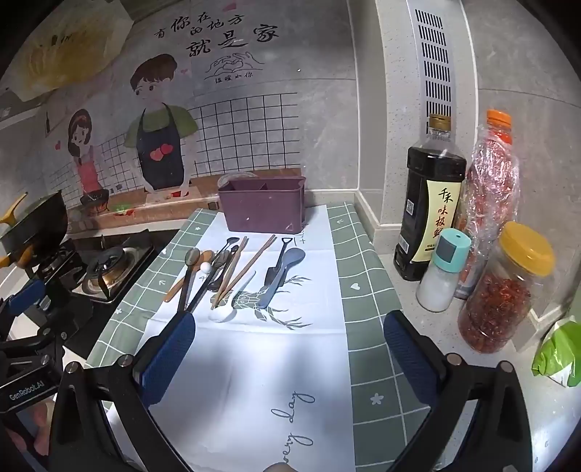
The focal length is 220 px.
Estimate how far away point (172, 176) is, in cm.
55.9
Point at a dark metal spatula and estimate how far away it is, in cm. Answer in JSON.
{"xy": [271, 272], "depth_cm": 38.5}
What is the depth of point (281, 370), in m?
0.23
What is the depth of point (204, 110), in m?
0.46
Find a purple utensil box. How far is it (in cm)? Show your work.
Pixel: (261, 203)
Opposite edges: (220, 205), (304, 205)
Apparent span = 304 - 220 = 84 px
True span: about 18.8 cm
Depth = focal length * true span / apparent span = 220 * 18.8 / 84 = 49.2 cm
